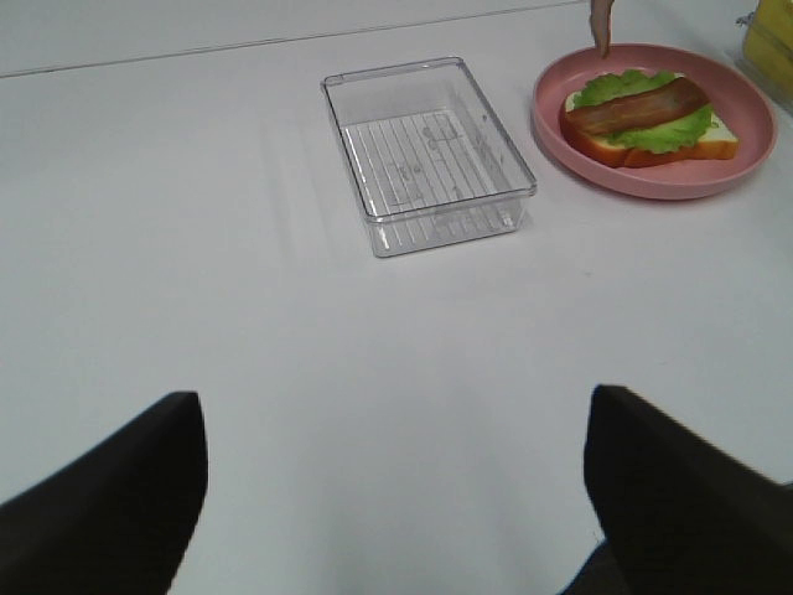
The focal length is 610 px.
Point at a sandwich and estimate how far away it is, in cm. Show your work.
Position in the image: (632, 118)
Opposite edges: (559, 118), (720, 118)
Span in pixels = 720 − 559 = 161 px
Physical span ≈ 13.9 cm
Depth = focal length × physical span ÷ span in pixels = 610 × 13.9 ÷ 161 = 52.7 cm
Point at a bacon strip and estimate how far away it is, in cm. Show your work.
Position in the image: (670, 102)
Opposite edges: (578, 128), (702, 90)
Span in pixels = √((702 − 578)² + (128 − 90)²) = 130 px
Physical span ≈ 12.2 cm
Depth = focal length × physical span ÷ span in pixels = 610 × 12.2 ÷ 130 = 57.2 cm
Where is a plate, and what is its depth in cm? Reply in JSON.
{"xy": [741, 105], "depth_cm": 56.8}
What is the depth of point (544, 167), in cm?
54.4
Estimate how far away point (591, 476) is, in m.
0.118
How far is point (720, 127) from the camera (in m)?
0.538
